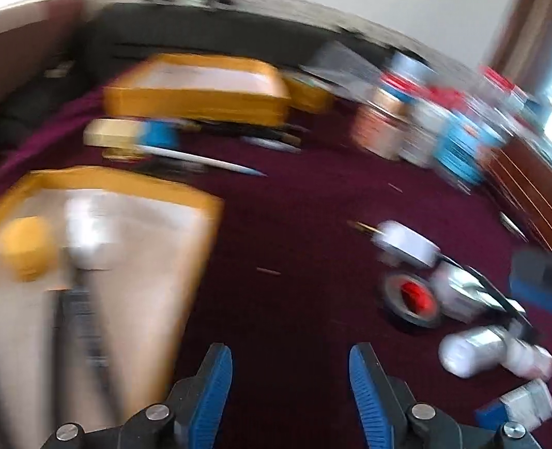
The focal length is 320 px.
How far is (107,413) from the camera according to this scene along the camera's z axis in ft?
0.446

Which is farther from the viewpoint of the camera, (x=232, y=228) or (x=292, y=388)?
(x=232, y=228)

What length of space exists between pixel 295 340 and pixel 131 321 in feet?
0.373

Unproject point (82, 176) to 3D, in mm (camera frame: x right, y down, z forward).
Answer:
(-165, -46, 237)

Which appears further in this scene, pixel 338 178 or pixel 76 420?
pixel 338 178

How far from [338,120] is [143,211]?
44.8 centimetres

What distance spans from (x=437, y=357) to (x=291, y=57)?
4.706ft

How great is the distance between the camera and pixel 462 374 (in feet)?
0.694

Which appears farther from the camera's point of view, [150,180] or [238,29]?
[238,29]

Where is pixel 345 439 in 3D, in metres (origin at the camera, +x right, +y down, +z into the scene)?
(0.043, 0.132, 0.162)

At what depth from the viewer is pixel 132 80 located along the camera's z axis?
0.413 m

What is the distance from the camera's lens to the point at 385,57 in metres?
1.433

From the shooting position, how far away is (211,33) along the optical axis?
126.5 cm

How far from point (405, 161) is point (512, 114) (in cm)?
23.1

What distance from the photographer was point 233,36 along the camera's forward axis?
4.208 feet

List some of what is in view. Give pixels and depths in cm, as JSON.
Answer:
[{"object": "maroon tablecloth", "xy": [306, 239], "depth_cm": 29.7}, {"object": "yellow-rimmed tray", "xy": [115, 180], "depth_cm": 23.7}, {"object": "white box", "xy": [403, 240], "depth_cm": 28.2}, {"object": "black tape roll", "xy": [411, 301], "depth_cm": 25.9}]

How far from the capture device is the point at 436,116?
1.561 ft

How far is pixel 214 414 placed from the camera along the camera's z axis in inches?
3.17
